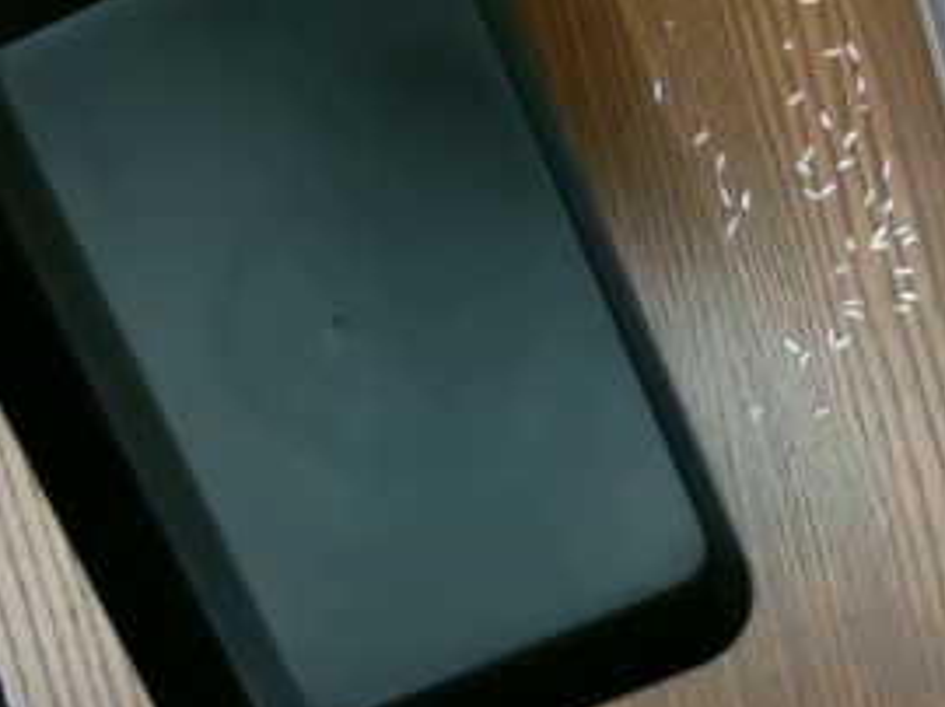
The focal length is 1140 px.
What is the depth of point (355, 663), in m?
0.389
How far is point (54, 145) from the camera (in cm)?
36.4
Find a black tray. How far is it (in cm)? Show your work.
Position in the image: (211, 127)
Edge pixels: (25, 447), (588, 206)
Size in pixels = sqrt((588 - 25)^2 + (447 - 206)^2) = 612 px
Actual size ≈ 19.3 cm
Depth = focal length * actual size / size in pixels = 1140 * 19.3 / 612 = 36.0 cm
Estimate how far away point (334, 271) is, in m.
0.369
